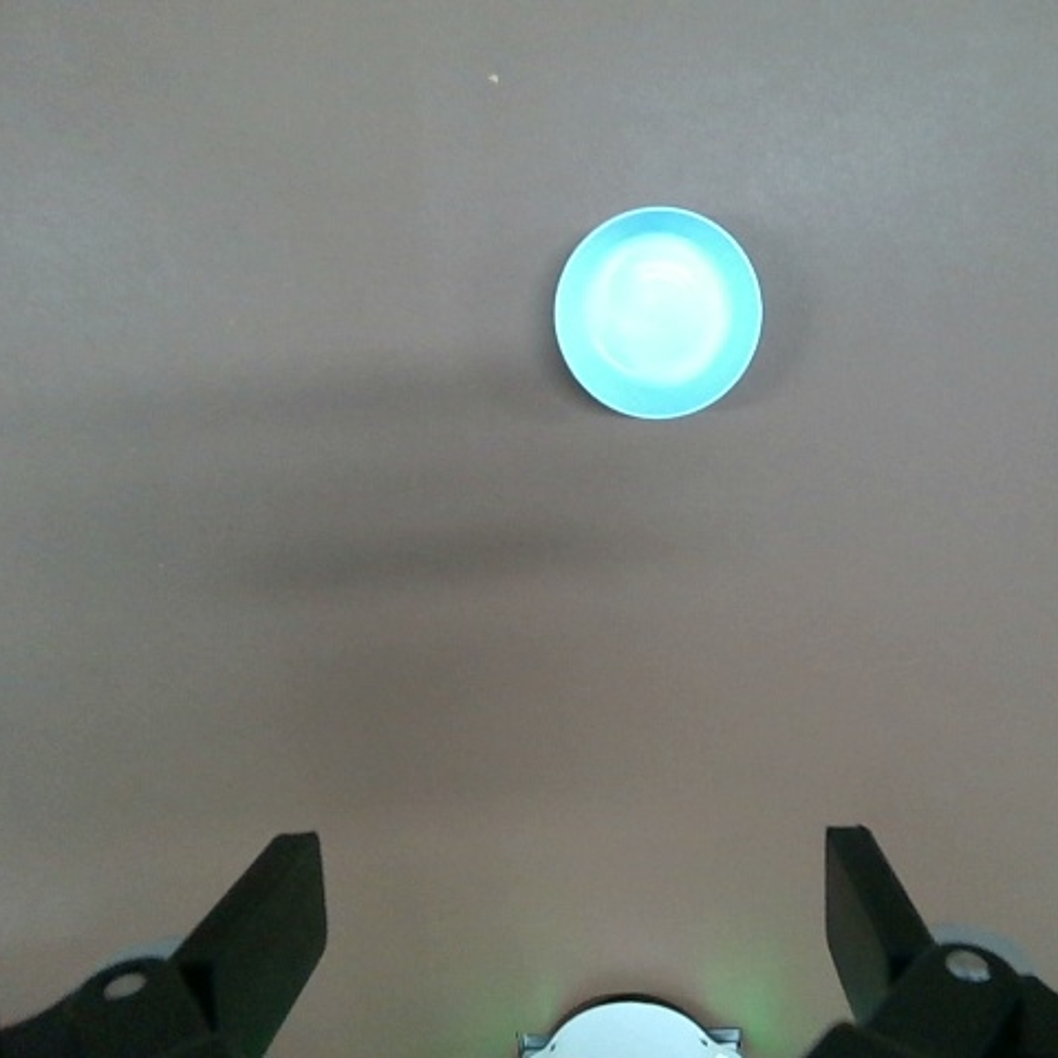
width across the blue bowl: 125 mm.
the blue bowl depth: 524 mm.
